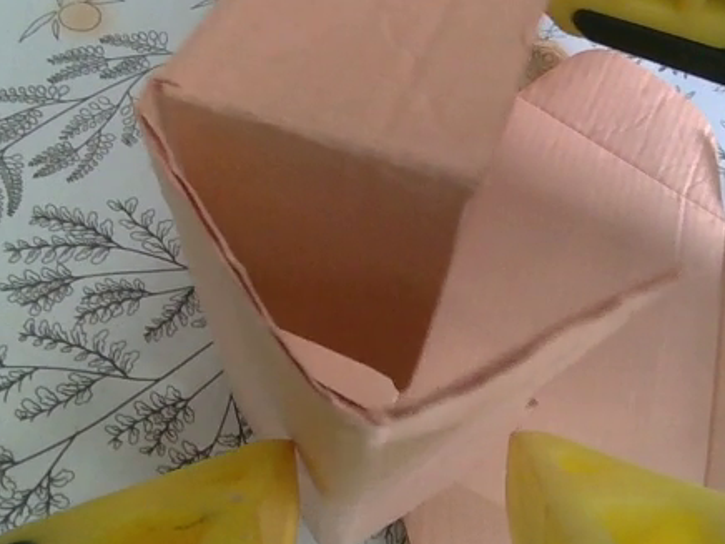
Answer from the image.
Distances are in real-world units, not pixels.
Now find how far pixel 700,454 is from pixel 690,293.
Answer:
approx. 5.6 centimetres
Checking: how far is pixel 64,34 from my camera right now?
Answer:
approx. 18.5 centimetres
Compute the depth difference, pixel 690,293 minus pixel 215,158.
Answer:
approx. 14.8 centimetres
